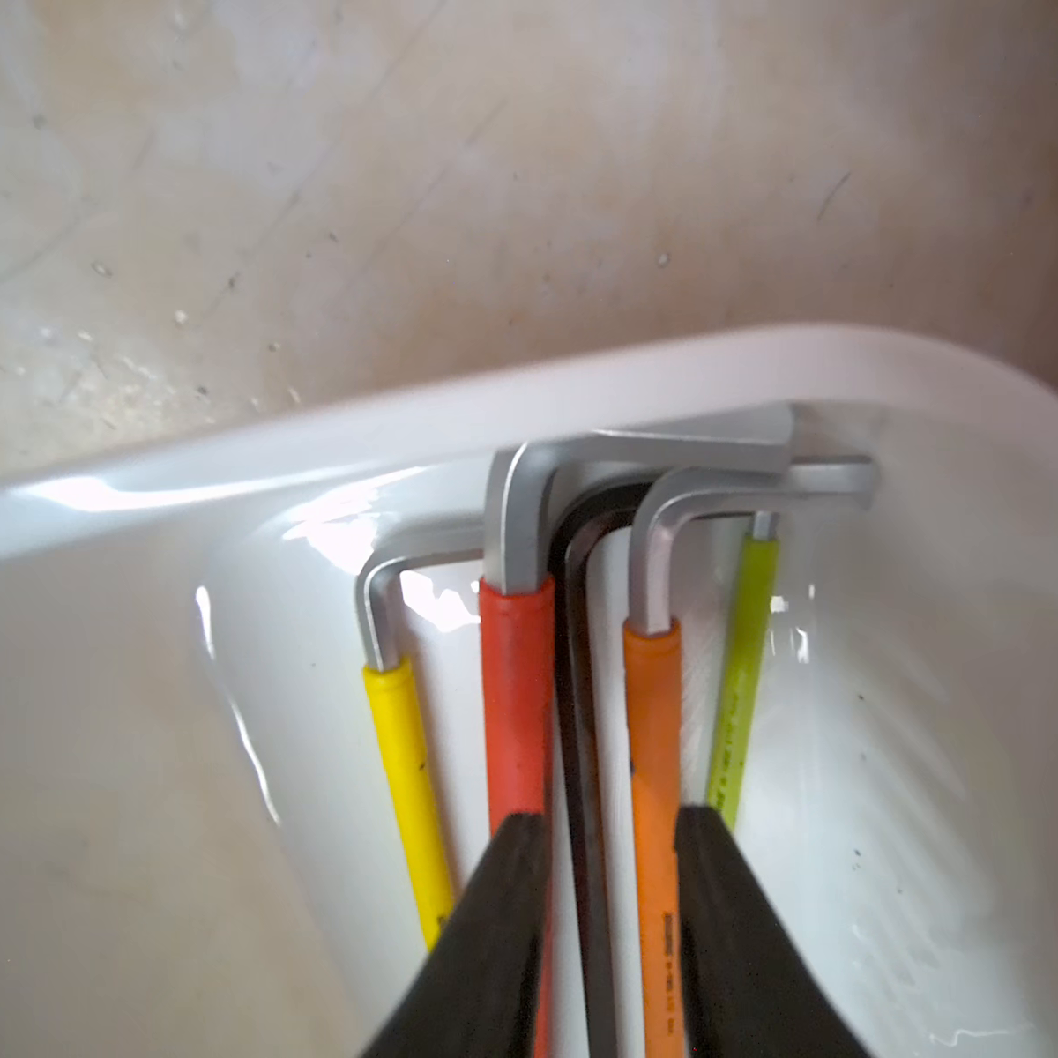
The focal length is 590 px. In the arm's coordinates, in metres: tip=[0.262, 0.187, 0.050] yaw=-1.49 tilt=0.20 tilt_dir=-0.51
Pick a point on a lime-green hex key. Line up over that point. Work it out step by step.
Lime-green hex key: at (759, 553)
Going straight down, the gripper lands at: (582, 733)
Offset right in the image ≈ 0.036 m
Offset up in the image ≈ 0.036 m
Image right, in the arm's axes = (cos(yaw), sin(yaw)) = (cos(-1.49), sin(-1.49)) = (0.081, -0.997)
Image up, in the arm's axes = (-sin(yaw), cos(yaw)) = (0.997, 0.081)
Move = offset right · image right + offset up · image up = 0.036 · (0.081, -0.997) + 0.036 · (0.997, 0.081) = (0.039, -0.033) m
Goal = tip + move = (0.262, 0.187) + (0.039, -0.033) = (0.301, 0.154) m
Distance to move = √(0.039² + (-0.033)²) = 0.051 m
Already lined up (within 0.02 m)? 0.051 ≥ 0.02, so no
